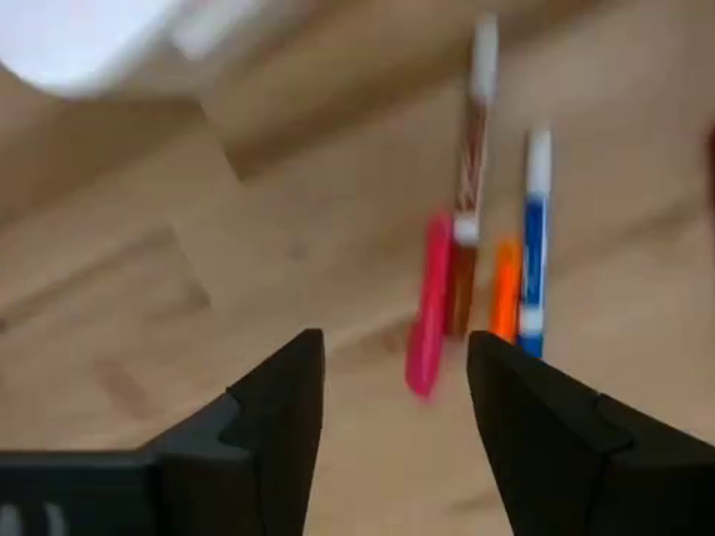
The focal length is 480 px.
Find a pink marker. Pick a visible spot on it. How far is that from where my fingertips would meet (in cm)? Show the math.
Where the fingertips would meet: at (404, 357), depth: about 11.0 cm
Pink marker: at (423, 355), depth: about 22.7 cm
Ahead = object depth - fingertip depth = 22.7 - 11.0 = 11.7 cm
Right of the fingertips: about 2.0 cm
Down from the fingertips: about 1.9 cm
Total distance = sqrt(ahead^2 + right^2 + down^2) = sqrt(11.7^2 + 2.0^2 + 1.9^2) = 12.0 cm
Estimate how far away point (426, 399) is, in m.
0.240
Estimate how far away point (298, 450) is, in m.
0.079
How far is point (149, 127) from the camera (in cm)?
21.9
